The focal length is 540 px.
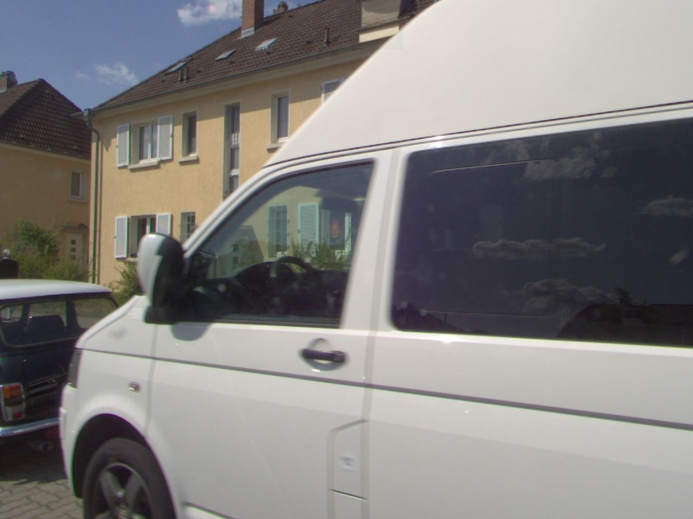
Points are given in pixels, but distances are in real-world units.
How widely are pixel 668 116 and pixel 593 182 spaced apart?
0.86 ft

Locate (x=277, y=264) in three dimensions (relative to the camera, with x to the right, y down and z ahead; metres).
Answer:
(-0.31, 0.02, 2.45)

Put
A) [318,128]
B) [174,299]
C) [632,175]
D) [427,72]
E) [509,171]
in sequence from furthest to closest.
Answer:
[174,299]
[318,128]
[427,72]
[509,171]
[632,175]

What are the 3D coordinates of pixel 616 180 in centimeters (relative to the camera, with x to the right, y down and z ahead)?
(79, -22, 151)

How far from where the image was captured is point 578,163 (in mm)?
1538

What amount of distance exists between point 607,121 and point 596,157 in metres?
0.13

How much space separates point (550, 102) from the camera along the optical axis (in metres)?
1.49

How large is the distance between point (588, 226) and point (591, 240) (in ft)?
0.19

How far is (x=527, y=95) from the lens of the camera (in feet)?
5.09

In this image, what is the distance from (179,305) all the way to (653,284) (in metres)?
1.83

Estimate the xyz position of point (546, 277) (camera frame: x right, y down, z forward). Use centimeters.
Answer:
(56, 5, 145)

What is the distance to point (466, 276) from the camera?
176 cm

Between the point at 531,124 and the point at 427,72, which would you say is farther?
the point at 427,72

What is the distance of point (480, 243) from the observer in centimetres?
171

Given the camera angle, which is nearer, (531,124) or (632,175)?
(632,175)

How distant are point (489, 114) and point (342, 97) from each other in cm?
65

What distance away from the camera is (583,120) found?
1.40m

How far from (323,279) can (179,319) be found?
2.21ft

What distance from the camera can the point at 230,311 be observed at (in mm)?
2353

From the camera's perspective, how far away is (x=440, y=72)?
1835mm

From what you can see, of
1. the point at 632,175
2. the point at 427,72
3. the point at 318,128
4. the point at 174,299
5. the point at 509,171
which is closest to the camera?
the point at 632,175

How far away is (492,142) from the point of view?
1581 mm

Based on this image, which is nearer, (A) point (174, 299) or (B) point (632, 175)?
(B) point (632, 175)
